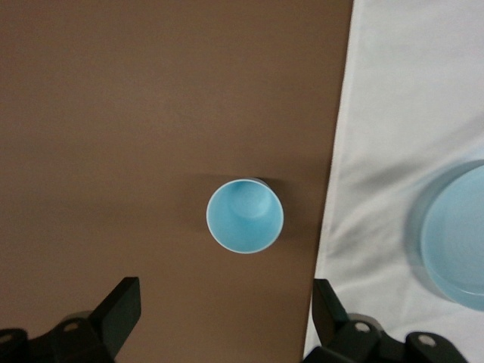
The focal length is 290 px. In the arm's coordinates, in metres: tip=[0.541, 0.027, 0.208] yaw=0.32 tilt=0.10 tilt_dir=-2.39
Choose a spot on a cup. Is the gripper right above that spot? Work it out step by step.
Cup: at (244, 209)
Going straight down, the gripper lands at: (251, 212)
Error right in the image ≈ -0.009 m
Error up in the image ≈ 0.003 m
Image right, in the arm's axes = (cos(yaw), sin(yaw)) = (cos(0.32), sin(0.32)) = (0.949, 0.315)
Image up, in the arm's axes = (-sin(yaw), cos(yaw)) = (-0.315, 0.949)
Move = error right × image right + error up × image up = -0.009 × (0.949, 0.315) + 0.003 × (-0.315, 0.949) = (-0.009, 0.000) m
Target = tip + move = (0.541, 0.027) + (-0.009, 0.000) = (0.532, 0.027) m
Length of the move = √((-0.009)² + 0.000²) = 0.009 m
Lined up (within 0.02 m)? 0.009 < 0.02, so yes
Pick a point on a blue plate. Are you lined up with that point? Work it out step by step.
Blue plate: at (452, 228)
Going straight down, the gripper lands at: (251, 212)
Error right in the image ≈ 0.243 m
Error up in the image ≈ -0.020 m
Image right, in the arm's axes = (cos(yaw), sin(yaw)) = (cos(0.32), sin(0.32)) = (0.949, 0.315)
Image up, in the arm's axes = (-sin(yaw), cos(yaw)) = (-0.315, 0.949)
Move = error right × image right + error up × image up = 0.243 × (0.949, 0.315) + (-0.020) × (-0.315, 0.949) = (0.237, 0.058) m
Target = tip + move = (0.541, 0.027) + (0.237, 0.058) = (0.778, 0.085) m
Length of the move = √(0.237² + 0.058²) = 0.244 m
Lined up (within 0.02 m)? 0.244 ≥ 0.02, so no
